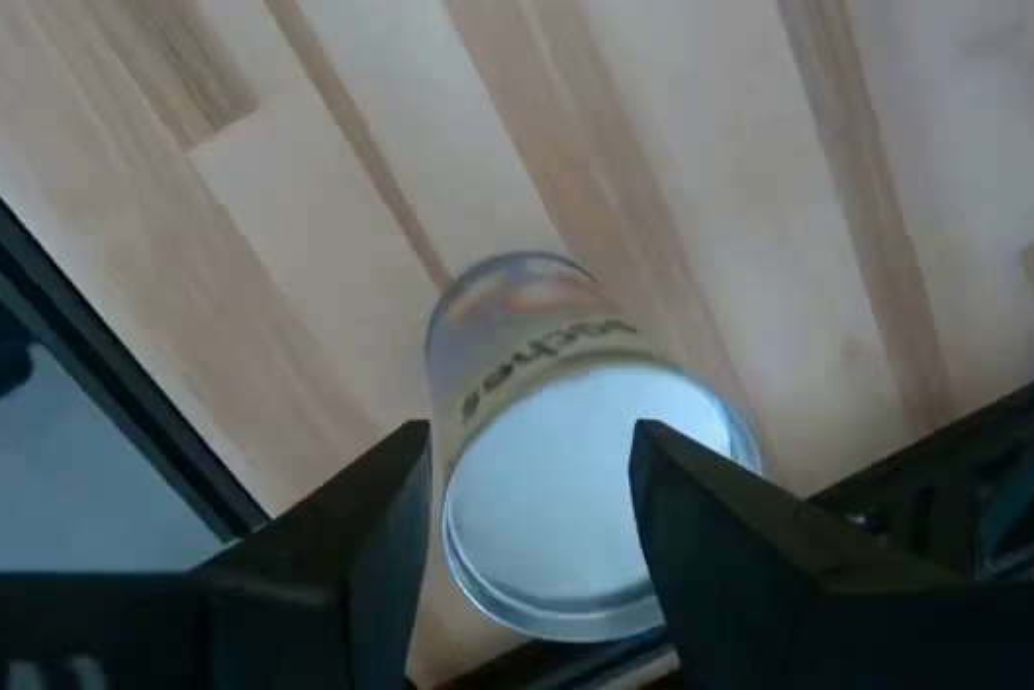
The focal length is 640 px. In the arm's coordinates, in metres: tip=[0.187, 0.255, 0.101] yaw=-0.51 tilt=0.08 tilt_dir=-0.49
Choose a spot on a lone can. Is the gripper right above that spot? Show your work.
Lone can: at (566, 451)
Where the gripper would land: (525, 418)
Offset right in the image ≈ 0.009 m
Offset up in the image ≈ -0.008 m
Image right, in the arm's axes = (cos(yaw), sin(yaw)) = (cos(-0.51), sin(-0.51)) = (0.873, -0.488)
Image up, in the arm's axes = (-sin(yaw), cos(yaw)) = (0.488, 0.873)
Move = offset right × image right + offset up × image up = 0.009 × (0.873, -0.488) + (-0.008) × (0.488, 0.873) = (0.004, -0.011) m
Goal = tip + move = (0.187, 0.255) + (0.004, -0.011) = (0.191, 0.244) m
Length of the move = √(0.004² + (-0.011)²) = 0.012 m
Lined up (within 0.02 m)? 0.012 < 0.02, so yes
